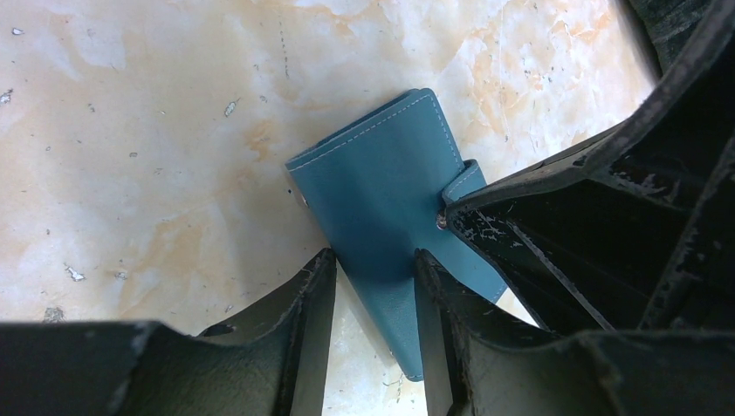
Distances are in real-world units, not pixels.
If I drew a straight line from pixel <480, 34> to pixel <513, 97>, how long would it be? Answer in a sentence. The distance is about 1.5 inches.
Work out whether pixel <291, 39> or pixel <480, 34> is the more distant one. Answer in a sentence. That would be pixel <480, 34>.
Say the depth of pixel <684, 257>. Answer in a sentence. It's about 2.4 inches away.
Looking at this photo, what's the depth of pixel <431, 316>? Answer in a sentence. The depth is 3.9 inches.
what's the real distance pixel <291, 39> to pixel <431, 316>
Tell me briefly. 4.6 inches or so.
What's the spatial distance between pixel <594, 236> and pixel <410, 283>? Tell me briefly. Roughly 3.0 inches.
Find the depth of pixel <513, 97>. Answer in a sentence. It's roughly 8.2 inches from the lens.
